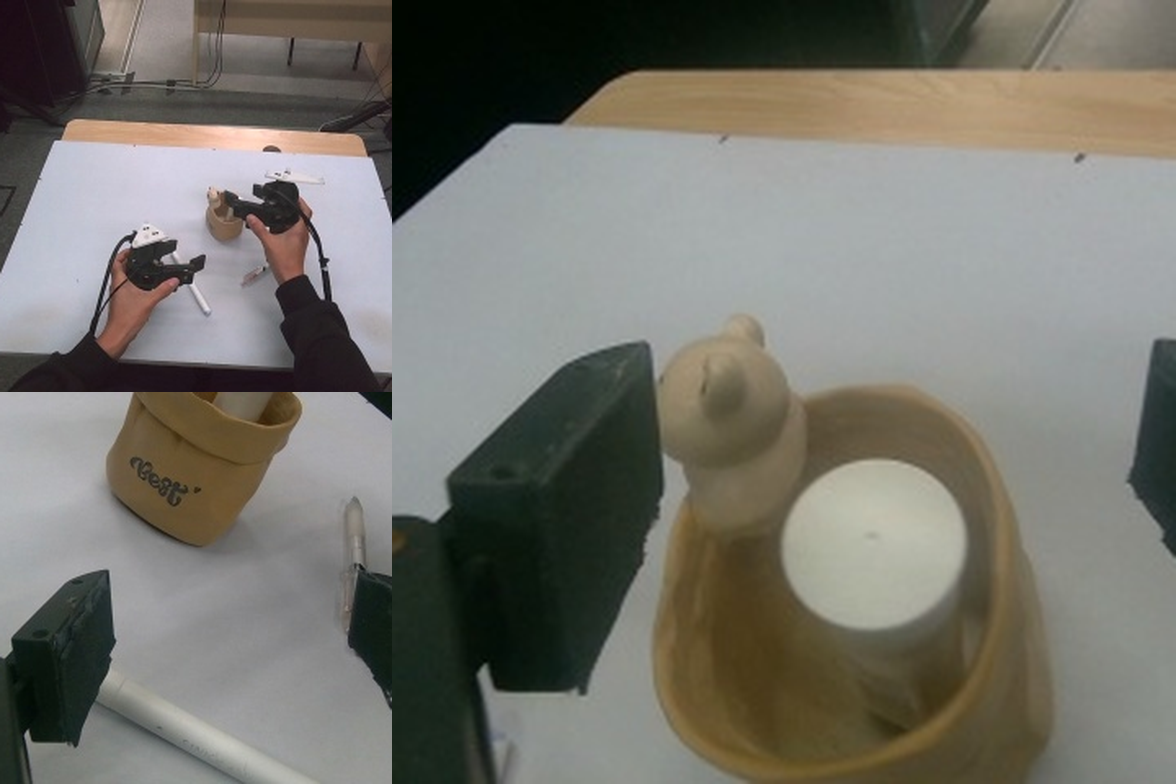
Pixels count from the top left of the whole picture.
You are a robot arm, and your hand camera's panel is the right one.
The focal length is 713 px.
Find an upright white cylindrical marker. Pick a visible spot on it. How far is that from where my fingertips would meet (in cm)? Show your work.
Where the fingertips would meet: pixel (904, 433), depth ≈ 11.2 cm
Upright white cylindrical marker: pixel (870, 543), depth ≈ 10.2 cm
Forward = object depth - fingertip depth = 10.2 - 11.2 = -1.0 cm
Right of the fingertips ≈ -0.6 cm
Down from the fingertips ≈ 1.5 cm
Straight-line distance = sqrt(forward^2 + right^2 + down^2) = sqrt((-1.0)^2 + (-0.6)^2 + 1.5^2) = 1.9 cm
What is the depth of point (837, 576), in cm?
10.1
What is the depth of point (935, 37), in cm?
132.1
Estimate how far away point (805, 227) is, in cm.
32.7
